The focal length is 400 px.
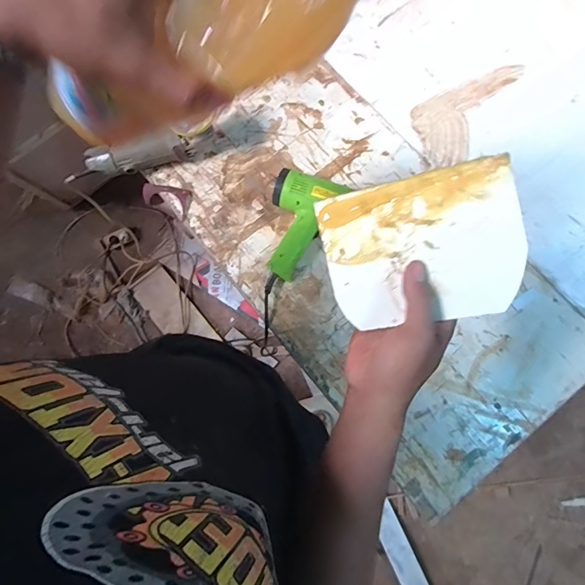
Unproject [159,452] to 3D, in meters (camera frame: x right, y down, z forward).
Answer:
(-0.090, 0.109, 0.272)

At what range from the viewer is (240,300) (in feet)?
5.259

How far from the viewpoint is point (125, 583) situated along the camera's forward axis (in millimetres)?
187

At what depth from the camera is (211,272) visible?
64.71 inches

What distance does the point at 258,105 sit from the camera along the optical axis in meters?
0.841

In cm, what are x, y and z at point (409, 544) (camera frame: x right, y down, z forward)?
(40.1, 86.0, 137.0)

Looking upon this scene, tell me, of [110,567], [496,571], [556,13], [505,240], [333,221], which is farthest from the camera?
[496,571]

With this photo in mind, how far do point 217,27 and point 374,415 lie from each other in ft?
0.973

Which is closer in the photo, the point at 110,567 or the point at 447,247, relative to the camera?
the point at 110,567

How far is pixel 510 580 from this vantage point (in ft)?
4.539

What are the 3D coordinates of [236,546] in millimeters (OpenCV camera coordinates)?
(-34, 154, 242)

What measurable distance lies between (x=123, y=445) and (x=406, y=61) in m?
0.915

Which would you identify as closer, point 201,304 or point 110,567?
point 110,567

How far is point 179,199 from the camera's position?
793 mm

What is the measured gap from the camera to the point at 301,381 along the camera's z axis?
5.057ft

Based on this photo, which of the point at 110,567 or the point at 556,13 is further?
the point at 556,13

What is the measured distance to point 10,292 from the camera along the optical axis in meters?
1.769

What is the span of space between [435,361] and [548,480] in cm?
157.6

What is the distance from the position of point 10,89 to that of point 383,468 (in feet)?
4.106

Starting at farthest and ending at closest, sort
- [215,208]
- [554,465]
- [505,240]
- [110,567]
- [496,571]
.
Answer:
[554,465] → [496,571] → [215,208] → [505,240] → [110,567]

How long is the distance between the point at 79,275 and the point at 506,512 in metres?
1.918

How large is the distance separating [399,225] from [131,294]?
1.520 meters

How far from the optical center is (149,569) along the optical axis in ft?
0.650
